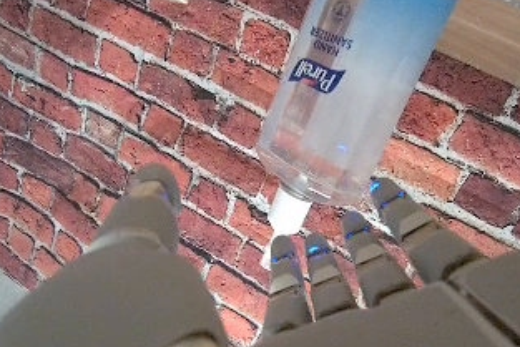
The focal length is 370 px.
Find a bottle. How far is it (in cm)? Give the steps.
Position in the image: (358, 43)
Edges: (294, 43), (413, 90)
Size in pixels = sqrt((413 - 294)^2 + (90 - 43)^2) = 128 px
Actual size: about 9.1 cm
Depth = focal length * actual size / size in pixels = 370 * 9.1 / 128 = 26.3 cm
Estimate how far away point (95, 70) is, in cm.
74.8
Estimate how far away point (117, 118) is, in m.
0.763
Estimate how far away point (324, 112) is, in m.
0.259
